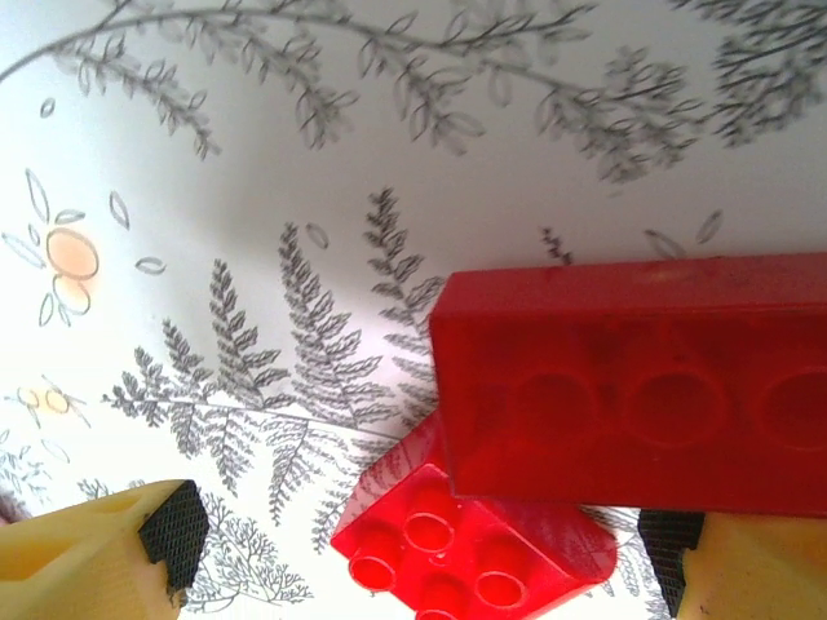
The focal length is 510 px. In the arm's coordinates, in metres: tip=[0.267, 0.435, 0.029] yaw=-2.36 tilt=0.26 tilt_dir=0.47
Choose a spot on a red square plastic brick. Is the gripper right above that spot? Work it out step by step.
Red square plastic brick: at (478, 544)
Where the gripper would land: (423, 501)
Gap right in the picture ≈ 0.011 m
Gap up in the picture ≈ -0.002 m
Picture right, in the arm's axes = (cos(yaw), sin(yaw)) = (cos(-2.36), sin(-2.36)) = (-0.710, -0.704)
Picture up, in the arm's axes = (-sin(yaw), cos(yaw)) = (0.704, -0.710)
Move = gap right × picture right + gap up × picture up = 0.011 × (-0.710, -0.704) + (-0.002) × (0.704, -0.710) = (-0.009, -0.006) m
Goal = tip + move = (0.267, 0.435) + (-0.009, -0.006) = (0.258, 0.429) m
Length of the move = √((-0.009)² + (-0.006)²) = 0.011 m
Lined up (within 0.02 m)? 0.011 < 0.02, so yes
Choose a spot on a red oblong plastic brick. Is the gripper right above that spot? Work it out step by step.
Red oblong plastic brick: at (633, 389)
Where the gripper would land: (423, 501)
Gap right in the picture ≈ 0.031 m
Gap up in the picture ≈ 0.033 m
Picture right, in the arm's axes = (cos(yaw), sin(yaw)) = (cos(-2.36), sin(-2.36)) = (-0.710, -0.704)
Picture up, in the arm's axes = (-sin(yaw), cos(yaw)) = (0.704, -0.710)
Move = gap right × picture right + gap up × picture up = 0.031 × (-0.710, -0.704) + 0.033 × (0.704, -0.710) = (0.001, -0.045) m
Goal = tip + move = (0.267, 0.435) + (0.001, -0.045) = (0.268, 0.390) m
Length of the move = √(0.001² + (-0.045)²) = 0.045 m
Lined up (within 0.02 m)? 0.045 ≥ 0.02, so no
